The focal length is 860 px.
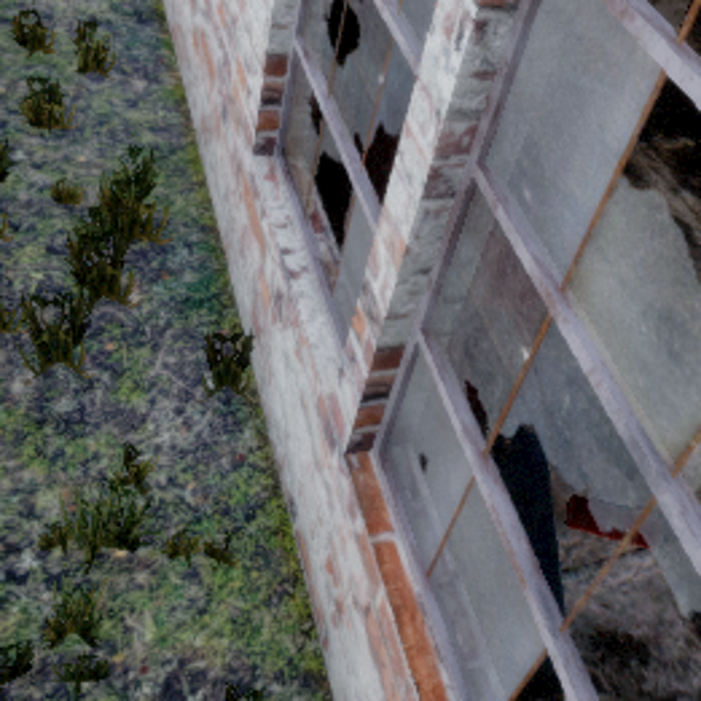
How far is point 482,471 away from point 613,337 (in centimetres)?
343

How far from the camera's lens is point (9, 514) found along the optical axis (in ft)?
15.2

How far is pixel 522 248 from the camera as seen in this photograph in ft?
7.69

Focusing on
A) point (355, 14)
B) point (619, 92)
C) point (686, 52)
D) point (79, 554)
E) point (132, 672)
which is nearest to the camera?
point (686, 52)

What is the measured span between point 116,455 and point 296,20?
2.46 meters

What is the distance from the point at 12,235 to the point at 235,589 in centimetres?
273

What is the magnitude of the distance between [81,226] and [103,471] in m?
1.68

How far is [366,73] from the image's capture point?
604 centimetres

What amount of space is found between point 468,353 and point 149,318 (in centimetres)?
202

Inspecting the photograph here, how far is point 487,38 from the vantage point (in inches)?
88.2

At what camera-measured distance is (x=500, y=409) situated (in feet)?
17.5

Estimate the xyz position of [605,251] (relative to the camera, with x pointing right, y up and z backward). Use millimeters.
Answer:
(2000, 785, -6466)

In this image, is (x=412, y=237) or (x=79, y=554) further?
(x=79, y=554)

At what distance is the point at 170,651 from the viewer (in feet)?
14.2

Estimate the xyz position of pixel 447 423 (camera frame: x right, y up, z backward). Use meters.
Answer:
(0.60, -0.39, -5.19)

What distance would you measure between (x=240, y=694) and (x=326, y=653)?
15.7 inches

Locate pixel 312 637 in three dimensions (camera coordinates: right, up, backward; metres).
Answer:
(-0.13, -1.29, -4.46)

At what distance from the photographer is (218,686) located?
428 centimetres

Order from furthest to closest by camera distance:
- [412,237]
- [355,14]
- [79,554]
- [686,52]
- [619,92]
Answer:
[355,14] → [619,92] → [79,554] → [412,237] → [686,52]

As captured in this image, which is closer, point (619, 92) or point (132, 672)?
point (132, 672)

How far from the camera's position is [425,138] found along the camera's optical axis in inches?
101

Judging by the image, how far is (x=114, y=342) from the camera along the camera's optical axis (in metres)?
5.34
